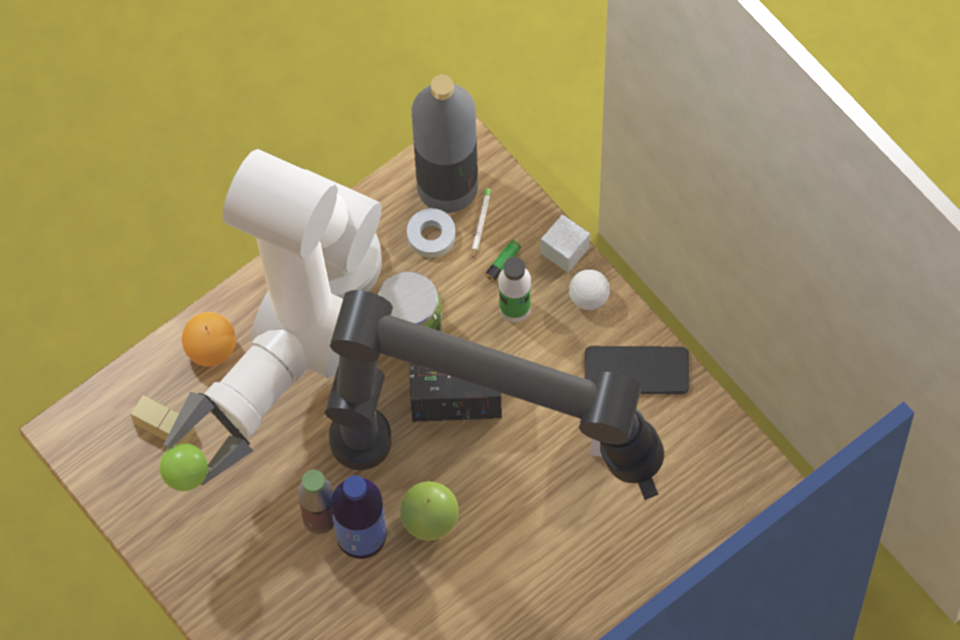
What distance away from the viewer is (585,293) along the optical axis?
15.657 ft

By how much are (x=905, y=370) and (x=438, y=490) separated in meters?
0.759

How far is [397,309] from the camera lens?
4.708 metres

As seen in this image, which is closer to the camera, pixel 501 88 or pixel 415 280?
pixel 415 280

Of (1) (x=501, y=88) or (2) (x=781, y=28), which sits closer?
(2) (x=781, y=28)

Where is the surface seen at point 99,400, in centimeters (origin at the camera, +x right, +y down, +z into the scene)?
(-52.9, 11.2, 477.4)

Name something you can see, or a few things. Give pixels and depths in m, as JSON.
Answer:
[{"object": "battery", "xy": [501, 259], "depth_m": 4.831}, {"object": "bottle", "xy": [316, 502], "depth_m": 4.590}]

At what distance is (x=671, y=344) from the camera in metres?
4.795

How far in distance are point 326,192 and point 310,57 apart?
4.993 ft

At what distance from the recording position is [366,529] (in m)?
4.575

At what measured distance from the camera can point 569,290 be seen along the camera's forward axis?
479.5 cm

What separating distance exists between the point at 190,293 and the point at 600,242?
69.2cm

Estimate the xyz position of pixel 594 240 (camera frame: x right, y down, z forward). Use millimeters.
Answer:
(192, -134, 5767)

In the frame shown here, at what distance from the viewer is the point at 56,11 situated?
19.545ft

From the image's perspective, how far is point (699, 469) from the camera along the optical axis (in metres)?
4.720

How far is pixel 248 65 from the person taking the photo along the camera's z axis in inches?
232.66

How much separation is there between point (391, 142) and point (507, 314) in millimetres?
1110
